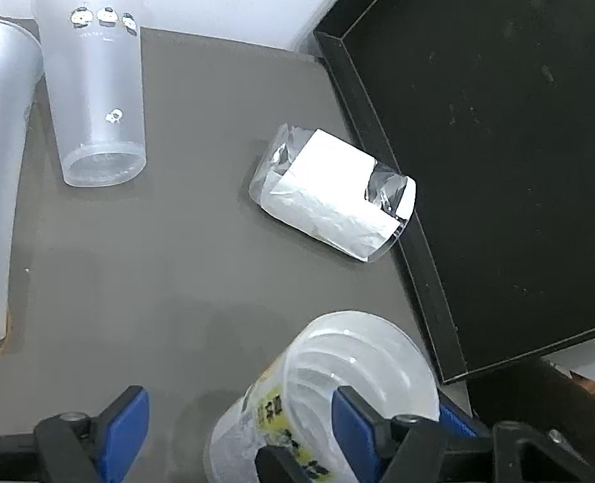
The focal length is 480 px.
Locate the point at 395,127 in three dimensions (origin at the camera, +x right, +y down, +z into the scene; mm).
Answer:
(87, -101, 406)

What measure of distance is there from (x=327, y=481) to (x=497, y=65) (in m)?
0.311

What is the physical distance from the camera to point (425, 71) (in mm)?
376

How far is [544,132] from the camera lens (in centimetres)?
29.1

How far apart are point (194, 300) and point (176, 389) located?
57 mm

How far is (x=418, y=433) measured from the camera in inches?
3.63

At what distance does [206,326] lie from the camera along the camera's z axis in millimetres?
280

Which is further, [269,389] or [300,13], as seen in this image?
[300,13]

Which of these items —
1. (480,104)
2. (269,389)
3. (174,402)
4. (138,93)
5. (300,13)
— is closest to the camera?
(269,389)

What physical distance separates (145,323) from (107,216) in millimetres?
74

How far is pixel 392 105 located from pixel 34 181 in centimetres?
30.0

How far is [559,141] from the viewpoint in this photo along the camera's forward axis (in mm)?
282

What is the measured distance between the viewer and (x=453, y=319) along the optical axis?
34.8 cm

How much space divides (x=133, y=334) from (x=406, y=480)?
217mm

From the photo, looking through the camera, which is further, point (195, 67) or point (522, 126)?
point (195, 67)

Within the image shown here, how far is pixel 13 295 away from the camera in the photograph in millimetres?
234

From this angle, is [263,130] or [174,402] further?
[263,130]

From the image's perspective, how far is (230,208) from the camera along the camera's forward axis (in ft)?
1.072

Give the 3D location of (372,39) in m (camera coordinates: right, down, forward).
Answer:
(0.075, -0.193, 0.423)

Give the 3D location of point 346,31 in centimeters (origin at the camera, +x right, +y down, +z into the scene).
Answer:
(5.4, -21.3, 44.8)

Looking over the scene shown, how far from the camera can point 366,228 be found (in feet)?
1.013

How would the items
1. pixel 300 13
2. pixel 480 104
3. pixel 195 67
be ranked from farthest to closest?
pixel 300 13 → pixel 195 67 → pixel 480 104

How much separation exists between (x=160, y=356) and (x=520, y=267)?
246 mm
